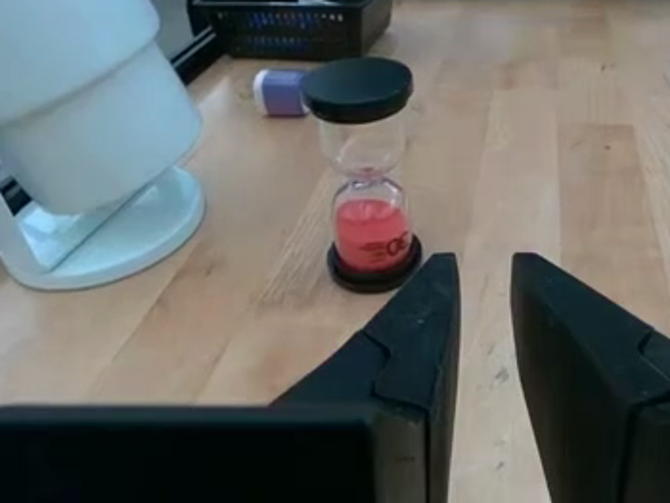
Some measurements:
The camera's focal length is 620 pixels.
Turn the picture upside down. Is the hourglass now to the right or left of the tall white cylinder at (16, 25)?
left

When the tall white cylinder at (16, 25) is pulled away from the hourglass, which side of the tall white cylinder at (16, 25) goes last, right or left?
right

